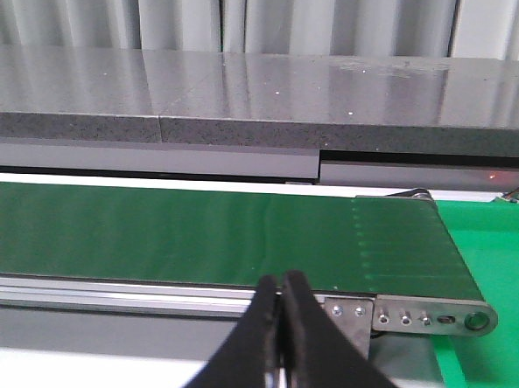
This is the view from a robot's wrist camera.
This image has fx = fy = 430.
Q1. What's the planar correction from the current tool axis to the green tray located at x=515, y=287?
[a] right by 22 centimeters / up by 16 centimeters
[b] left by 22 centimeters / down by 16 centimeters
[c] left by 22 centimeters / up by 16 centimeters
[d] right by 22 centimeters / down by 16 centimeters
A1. d

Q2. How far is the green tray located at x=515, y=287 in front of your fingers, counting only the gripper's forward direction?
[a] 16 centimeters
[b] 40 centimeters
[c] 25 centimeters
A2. c

